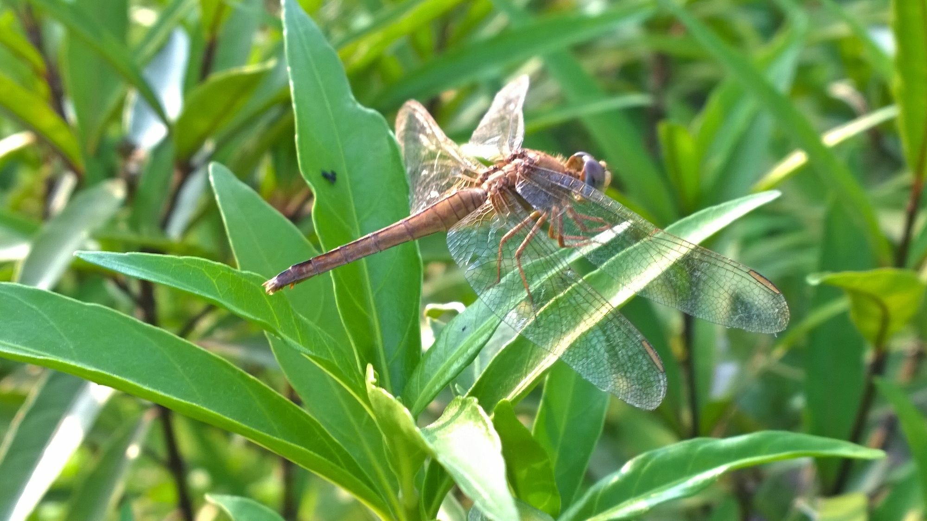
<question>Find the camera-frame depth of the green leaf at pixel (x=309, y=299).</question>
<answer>5.2 in</answer>
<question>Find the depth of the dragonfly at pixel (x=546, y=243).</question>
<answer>5.9 in</answer>
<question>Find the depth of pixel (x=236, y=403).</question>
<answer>4.6 in</answer>
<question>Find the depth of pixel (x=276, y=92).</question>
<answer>6.7 in</answer>
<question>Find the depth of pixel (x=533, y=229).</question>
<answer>6.1 in</answer>
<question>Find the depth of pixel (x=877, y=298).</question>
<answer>6.2 in</answer>
